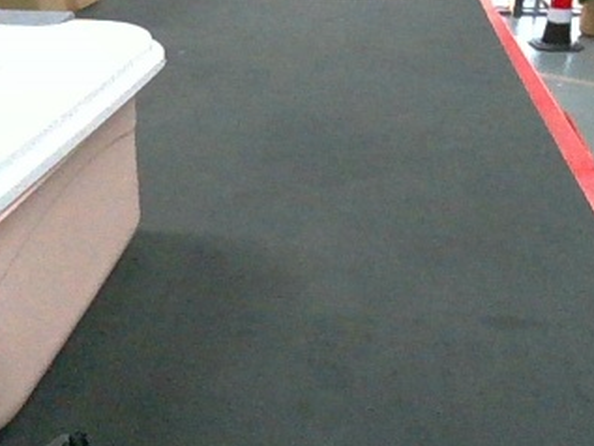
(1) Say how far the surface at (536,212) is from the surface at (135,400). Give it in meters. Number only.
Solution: 0.396
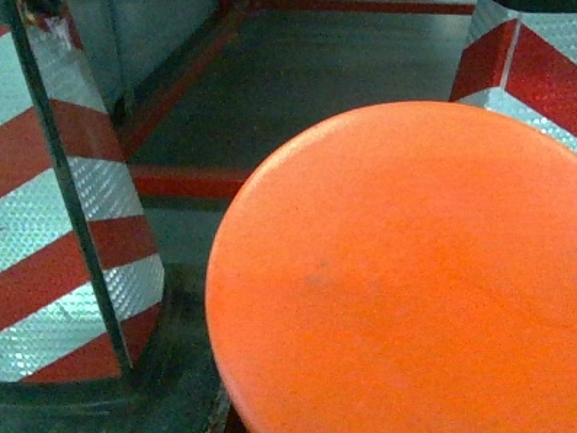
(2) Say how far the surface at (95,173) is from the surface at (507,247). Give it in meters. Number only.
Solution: 0.631
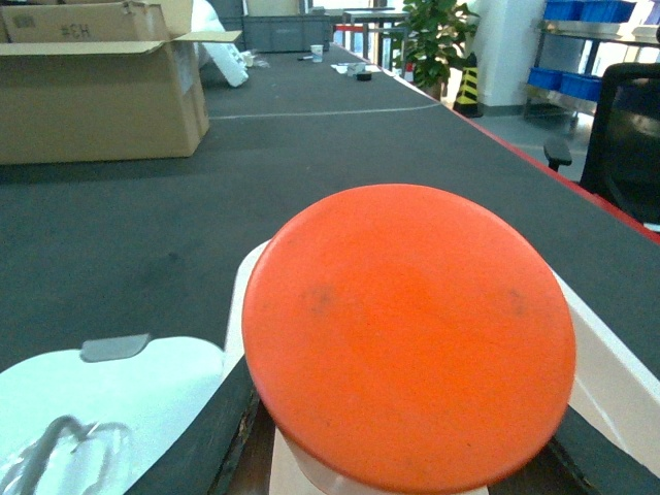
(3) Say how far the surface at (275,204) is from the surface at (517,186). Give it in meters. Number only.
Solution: 0.480
